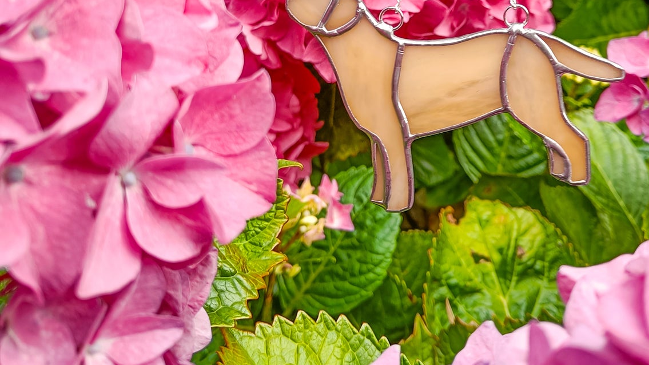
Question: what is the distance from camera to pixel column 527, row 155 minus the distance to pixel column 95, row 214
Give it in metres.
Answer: Pixel column 527, row 155 is farther by 0.299 meters.

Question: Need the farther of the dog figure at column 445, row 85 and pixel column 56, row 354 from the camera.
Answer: The dog figure at column 445, row 85.

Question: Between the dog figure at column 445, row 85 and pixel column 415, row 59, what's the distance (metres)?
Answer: ~0.013 meters

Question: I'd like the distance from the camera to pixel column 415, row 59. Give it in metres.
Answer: Estimated at 0.367 meters.

